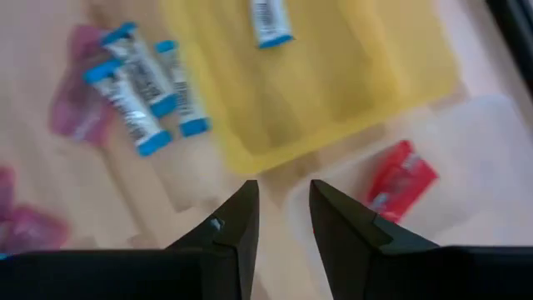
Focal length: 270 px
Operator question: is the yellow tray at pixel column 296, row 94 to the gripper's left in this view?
no

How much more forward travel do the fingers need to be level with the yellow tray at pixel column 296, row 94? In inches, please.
6.6

